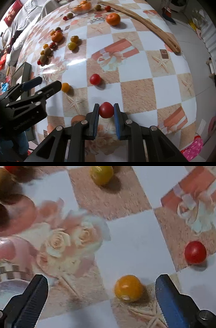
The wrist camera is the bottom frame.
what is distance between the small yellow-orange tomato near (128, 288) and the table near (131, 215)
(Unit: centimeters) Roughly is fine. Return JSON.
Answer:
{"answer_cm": 7}
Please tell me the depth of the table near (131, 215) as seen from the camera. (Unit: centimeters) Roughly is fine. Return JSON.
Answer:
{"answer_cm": 17}
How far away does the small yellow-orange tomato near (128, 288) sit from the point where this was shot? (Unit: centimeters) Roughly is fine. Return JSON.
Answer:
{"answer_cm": 14}
